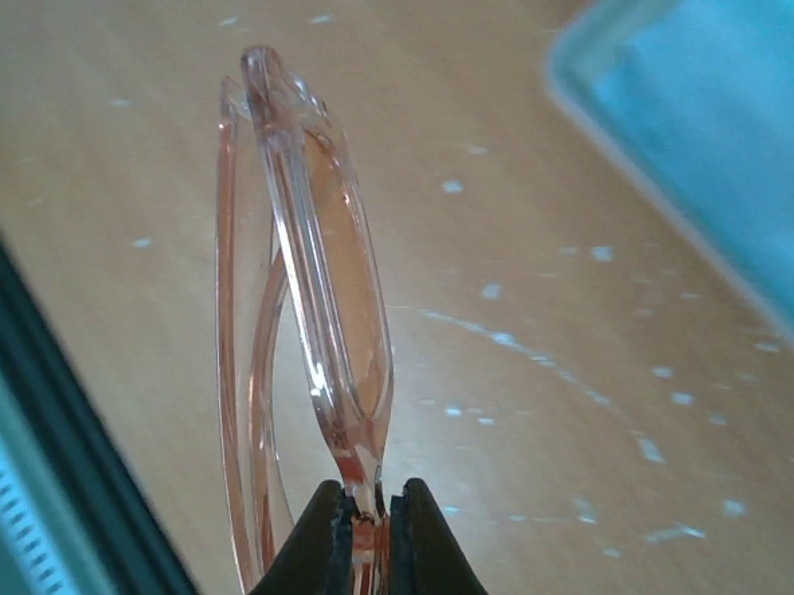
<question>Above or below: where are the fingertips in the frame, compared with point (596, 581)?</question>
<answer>above</answer>
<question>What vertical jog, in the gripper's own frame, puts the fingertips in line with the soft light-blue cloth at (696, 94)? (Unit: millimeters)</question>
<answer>up: 58</answer>
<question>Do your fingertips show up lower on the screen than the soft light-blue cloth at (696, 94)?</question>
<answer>yes</answer>
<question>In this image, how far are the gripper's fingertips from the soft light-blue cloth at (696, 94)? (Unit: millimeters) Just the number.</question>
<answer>187</answer>
